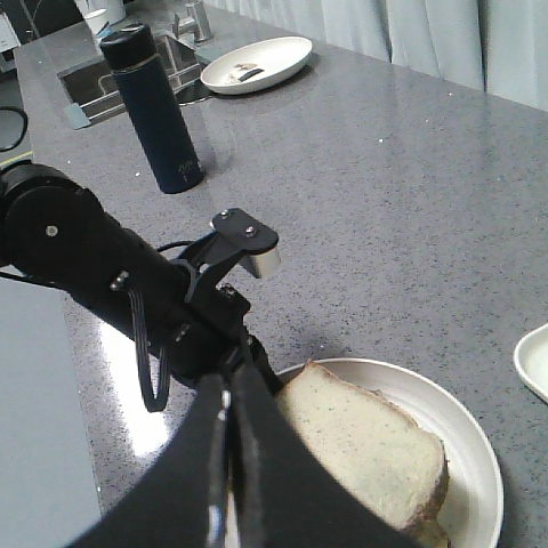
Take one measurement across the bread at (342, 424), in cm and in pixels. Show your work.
True size ~ 12.8 cm
Opposite edges: (289, 382), (441, 502)
Size in the image = sqrt((441 - 289)**2 + (502 - 382)**2) = 194 px
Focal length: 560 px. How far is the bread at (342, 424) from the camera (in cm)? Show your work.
Depth = focal length * true size / size in the image = 560 * 12.8 / 194 = 36.9 cm
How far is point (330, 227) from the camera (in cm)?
63.2
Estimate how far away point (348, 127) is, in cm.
81.9
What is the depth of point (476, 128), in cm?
70.6
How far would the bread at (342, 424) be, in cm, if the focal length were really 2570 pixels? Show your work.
Depth = focal length * true size / size in the image = 2570 * 12.8 / 194 = 169.6 cm
